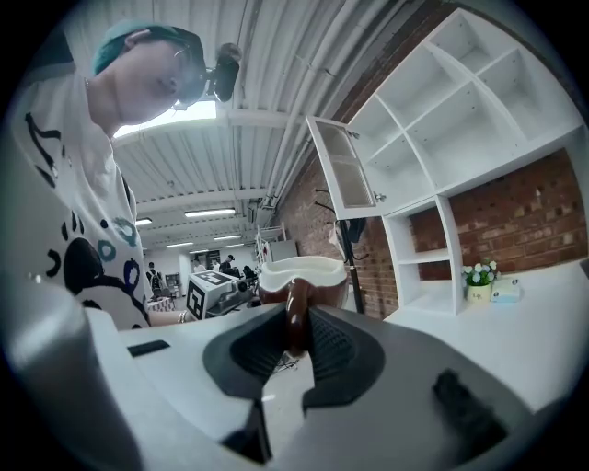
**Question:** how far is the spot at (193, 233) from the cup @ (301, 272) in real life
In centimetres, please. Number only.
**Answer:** 520

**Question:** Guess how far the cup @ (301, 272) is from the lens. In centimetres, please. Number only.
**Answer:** 12

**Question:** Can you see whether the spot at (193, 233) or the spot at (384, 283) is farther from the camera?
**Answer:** spot at (193, 233)

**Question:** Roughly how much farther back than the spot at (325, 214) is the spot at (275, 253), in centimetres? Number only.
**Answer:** 77

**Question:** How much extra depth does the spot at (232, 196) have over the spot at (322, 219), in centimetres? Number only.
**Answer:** 125

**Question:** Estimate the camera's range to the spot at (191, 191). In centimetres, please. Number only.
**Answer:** 268

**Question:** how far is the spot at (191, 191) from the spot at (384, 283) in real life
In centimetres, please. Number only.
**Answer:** 381

